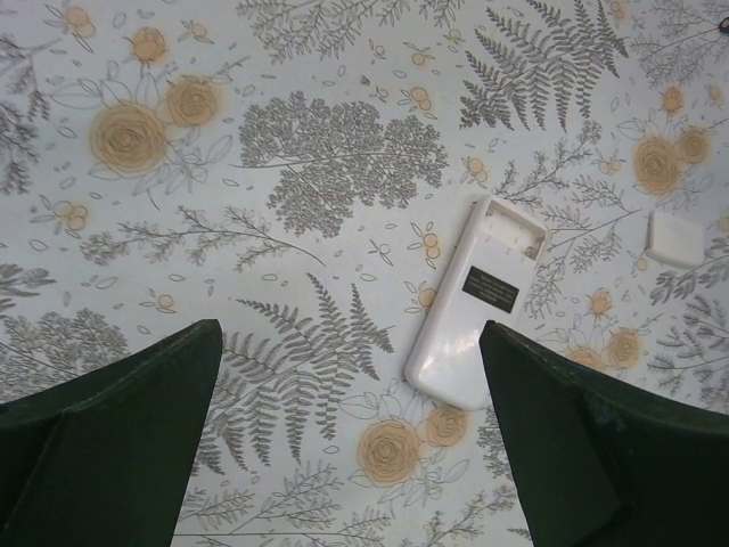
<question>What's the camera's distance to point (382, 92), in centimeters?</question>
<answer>28.4</answer>
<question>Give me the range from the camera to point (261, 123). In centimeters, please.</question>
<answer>26.5</answer>
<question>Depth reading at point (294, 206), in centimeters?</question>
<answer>26.7</answer>
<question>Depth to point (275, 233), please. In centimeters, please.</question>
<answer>26.4</answer>
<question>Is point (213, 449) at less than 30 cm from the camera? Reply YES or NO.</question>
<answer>YES.</answer>
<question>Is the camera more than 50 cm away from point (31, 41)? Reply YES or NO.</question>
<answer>NO.</answer>
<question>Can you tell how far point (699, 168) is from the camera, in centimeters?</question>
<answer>34.6</answer>
